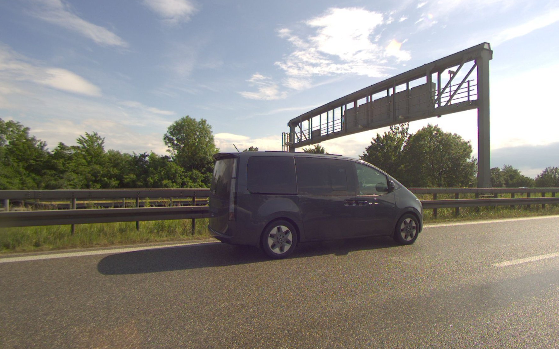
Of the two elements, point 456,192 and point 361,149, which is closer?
point 456,192

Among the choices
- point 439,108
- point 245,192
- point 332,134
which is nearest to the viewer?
point 245,192

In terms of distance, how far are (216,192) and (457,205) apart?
39.3 ft

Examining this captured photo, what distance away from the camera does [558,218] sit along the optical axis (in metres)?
11.9

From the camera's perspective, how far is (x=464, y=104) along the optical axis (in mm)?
15764

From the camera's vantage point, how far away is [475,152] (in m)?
15.2

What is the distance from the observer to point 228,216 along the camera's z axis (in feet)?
17.5

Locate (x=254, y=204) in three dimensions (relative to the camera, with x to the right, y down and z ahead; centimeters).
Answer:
(-45, 51, 557)

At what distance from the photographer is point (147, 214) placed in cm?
735

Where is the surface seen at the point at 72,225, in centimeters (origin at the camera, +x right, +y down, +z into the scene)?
(-475, 112, 721)

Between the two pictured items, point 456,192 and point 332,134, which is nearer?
point 456,192

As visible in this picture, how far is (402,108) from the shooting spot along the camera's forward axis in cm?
2042

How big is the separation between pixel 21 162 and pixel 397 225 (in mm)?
35492

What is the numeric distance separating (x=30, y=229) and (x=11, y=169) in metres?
27.4

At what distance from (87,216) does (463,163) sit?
53254mm

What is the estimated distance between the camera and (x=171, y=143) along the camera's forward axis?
33.3 metres

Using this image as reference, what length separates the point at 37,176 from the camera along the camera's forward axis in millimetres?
28550

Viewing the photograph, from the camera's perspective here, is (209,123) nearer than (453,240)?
No

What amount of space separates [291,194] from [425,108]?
14.8 metres

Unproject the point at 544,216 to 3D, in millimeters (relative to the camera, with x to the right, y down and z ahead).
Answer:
(10591, 1602, 12351)

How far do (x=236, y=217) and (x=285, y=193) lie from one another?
41.7 inches

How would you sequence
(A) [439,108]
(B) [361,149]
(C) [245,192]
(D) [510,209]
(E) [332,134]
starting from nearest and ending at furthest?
1. (C) [245,192]
2. (D) [510,209]
3. (A) [439,108]
4. (E) [332,134]
5. (B) [361,149]

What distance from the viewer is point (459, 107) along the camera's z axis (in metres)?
16.3
